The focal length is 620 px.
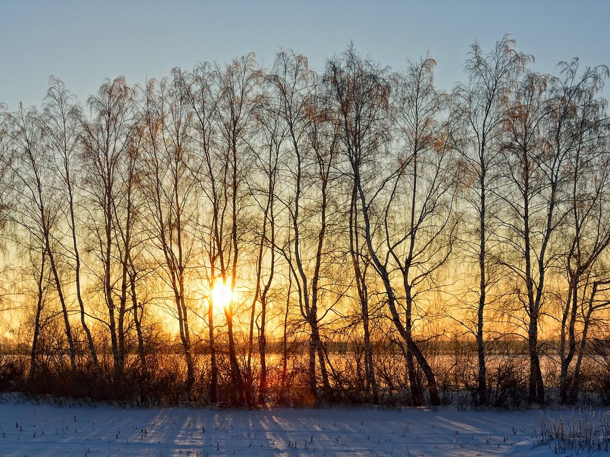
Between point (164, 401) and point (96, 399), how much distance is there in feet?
8.61

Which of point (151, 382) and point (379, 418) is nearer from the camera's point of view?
point (379, 418)

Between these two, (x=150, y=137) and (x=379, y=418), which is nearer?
(x=379, y=418)

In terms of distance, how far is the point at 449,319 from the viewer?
2122cm

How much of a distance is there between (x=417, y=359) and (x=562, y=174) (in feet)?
26.9

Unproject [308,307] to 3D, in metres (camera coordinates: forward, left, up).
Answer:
(21.04, -0.11, -2.68)

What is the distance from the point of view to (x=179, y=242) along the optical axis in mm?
23582

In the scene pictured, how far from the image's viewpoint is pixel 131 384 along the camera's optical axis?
21.8 meters

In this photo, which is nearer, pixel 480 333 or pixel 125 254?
pixel 480 333

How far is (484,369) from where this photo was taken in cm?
2094

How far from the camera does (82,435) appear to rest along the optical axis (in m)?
15.6

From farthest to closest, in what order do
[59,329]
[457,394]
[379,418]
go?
1. [59,329]
2. [457,394]
3. [379,418]

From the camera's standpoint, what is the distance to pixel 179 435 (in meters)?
15.5

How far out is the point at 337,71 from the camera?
21.6 m

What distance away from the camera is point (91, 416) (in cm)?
1949

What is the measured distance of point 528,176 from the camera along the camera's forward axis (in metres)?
21.1

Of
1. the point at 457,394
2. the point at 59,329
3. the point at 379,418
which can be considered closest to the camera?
the point at 379,418

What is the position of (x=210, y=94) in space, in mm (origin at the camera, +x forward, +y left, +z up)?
(22810, 3421, 4876)

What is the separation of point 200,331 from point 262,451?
1037 cm

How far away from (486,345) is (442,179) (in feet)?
19.7

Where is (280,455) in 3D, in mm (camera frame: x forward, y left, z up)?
(13062, 512, -4751)

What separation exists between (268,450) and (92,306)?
14671 mm

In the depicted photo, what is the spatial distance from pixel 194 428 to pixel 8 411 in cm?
823
